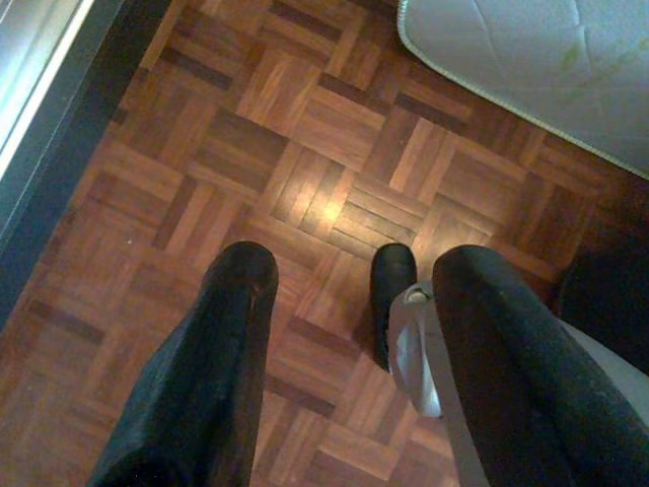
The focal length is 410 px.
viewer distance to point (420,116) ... 64.2 cm
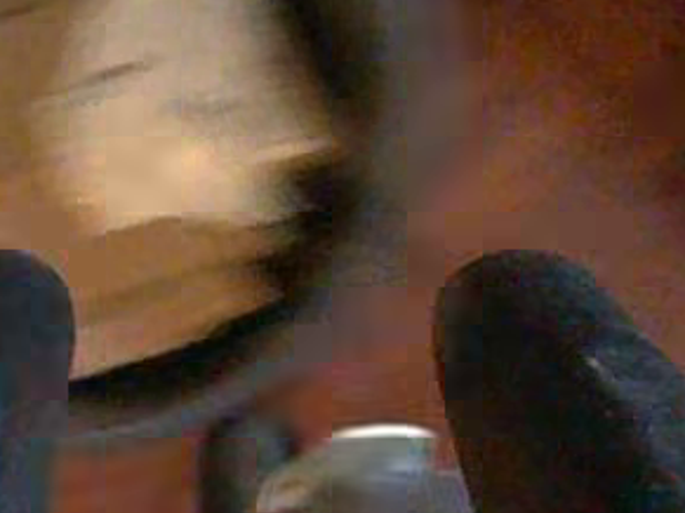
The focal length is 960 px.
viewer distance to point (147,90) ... 46.0 cm
